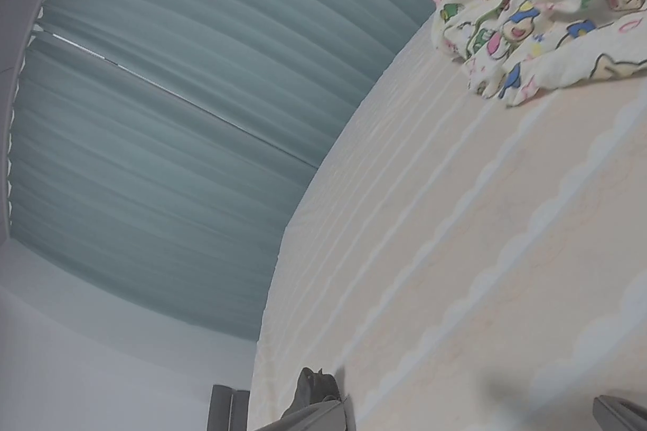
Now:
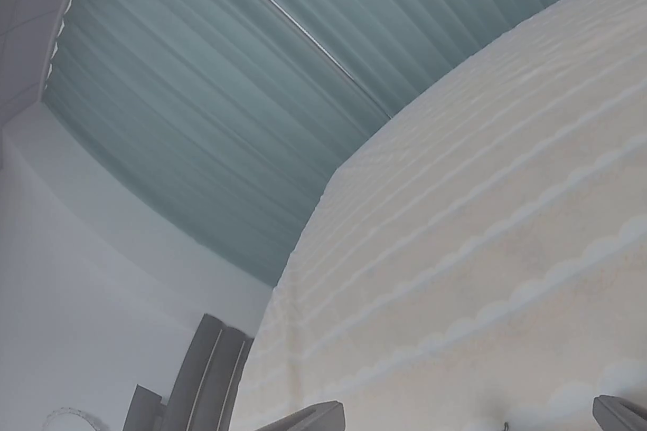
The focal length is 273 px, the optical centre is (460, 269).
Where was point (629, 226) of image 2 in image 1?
[372, 254]
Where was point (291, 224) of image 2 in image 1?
[265, 284]
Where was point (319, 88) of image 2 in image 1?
[251, 161]
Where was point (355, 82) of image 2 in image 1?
[279, 147]
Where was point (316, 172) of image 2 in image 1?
[271, 232]
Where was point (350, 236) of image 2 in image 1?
[291, 288]
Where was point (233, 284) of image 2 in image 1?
[231, 352]
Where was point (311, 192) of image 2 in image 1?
[273, 251]
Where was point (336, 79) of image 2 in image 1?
[262, 149]
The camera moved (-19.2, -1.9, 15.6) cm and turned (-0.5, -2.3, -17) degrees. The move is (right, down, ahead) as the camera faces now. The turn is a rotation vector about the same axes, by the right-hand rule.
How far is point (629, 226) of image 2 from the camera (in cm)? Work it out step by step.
In image 1: (372, 254)
Lens distortion: too large to triangulate
Estimated depth: about 16.1 cm
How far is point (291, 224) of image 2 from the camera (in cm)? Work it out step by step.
In image 1: (265, 284)
Lens distortion: too large to triangulate
Estimated depth: about 167.6 cm
